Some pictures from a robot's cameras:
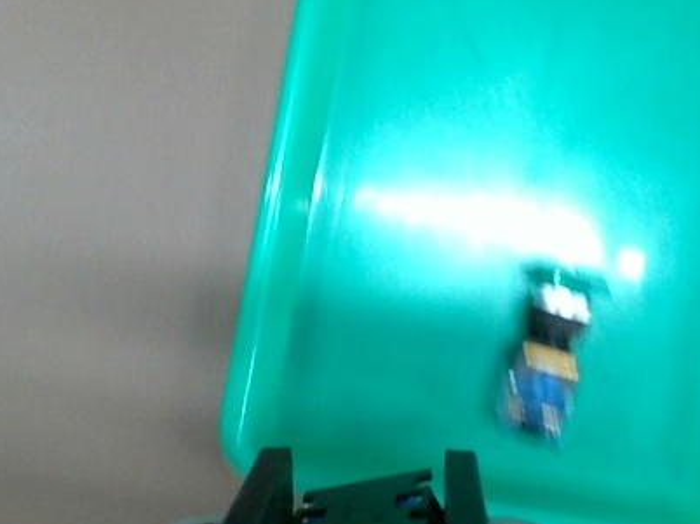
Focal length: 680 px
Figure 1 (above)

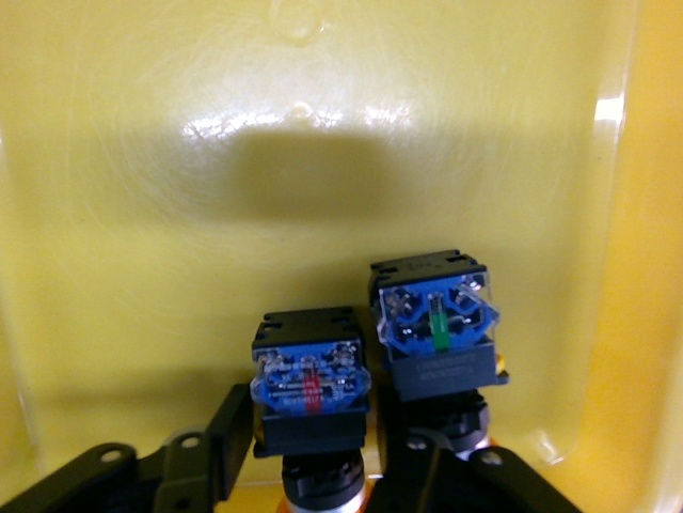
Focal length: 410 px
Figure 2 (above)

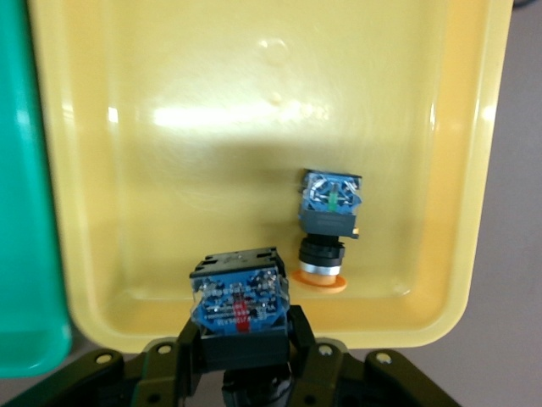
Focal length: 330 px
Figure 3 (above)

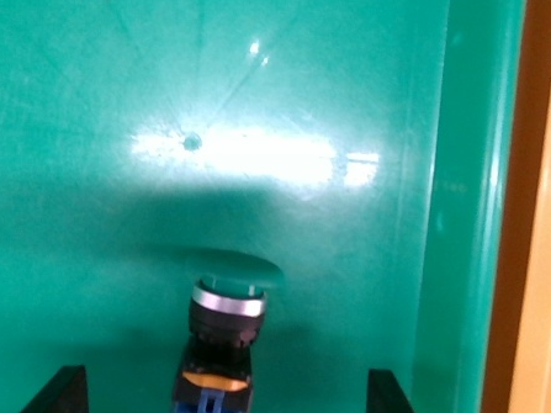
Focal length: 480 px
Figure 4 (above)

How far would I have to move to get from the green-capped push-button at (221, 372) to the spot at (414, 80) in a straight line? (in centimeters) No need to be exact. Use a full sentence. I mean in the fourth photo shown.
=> In the real scene, the green-capped push-button at (221, 372) and the spot at (414, 80) are separated by 15 centimeters, point to point.
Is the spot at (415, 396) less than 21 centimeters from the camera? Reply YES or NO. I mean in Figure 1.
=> NO
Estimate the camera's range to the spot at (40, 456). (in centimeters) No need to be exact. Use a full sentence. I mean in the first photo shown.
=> From the lens, the spot at (40, 456) is about 35 centimeters away.
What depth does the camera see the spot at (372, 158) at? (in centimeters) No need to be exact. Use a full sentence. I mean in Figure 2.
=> As far as I can tell, the spot at (372, 158) is 14 centimeters from the camera.
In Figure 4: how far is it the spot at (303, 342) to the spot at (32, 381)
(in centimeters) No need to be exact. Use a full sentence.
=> The spot at (303, 342) and the spot at (32, 381) are 12 centimeters apart.
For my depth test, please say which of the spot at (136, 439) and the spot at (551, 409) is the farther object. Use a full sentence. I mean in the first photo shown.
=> Comparing how far the spot at (136, 439) and the spot at (551, 409) are from the camera, the farther is the spot at (136, 439).
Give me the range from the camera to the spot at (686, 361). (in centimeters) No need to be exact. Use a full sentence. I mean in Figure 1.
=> The depth of the spot at (686, 361) is 32 centimeters.
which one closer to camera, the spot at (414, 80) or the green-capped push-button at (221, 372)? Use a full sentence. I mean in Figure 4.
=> In the comparison between the spot at (414, 80) and the green-capped push-button at (221, 372), the closer to the camera is the green-capped push-button at (221, 372).
